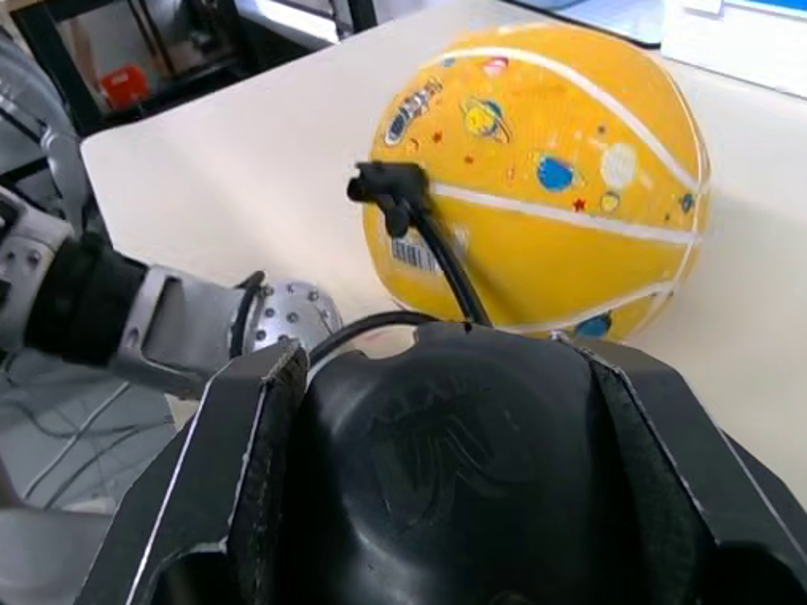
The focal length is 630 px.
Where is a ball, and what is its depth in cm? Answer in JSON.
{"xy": [556, 145], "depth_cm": 24.9}
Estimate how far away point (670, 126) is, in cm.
26.1
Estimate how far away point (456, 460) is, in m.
0.07
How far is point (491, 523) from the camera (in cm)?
6.7
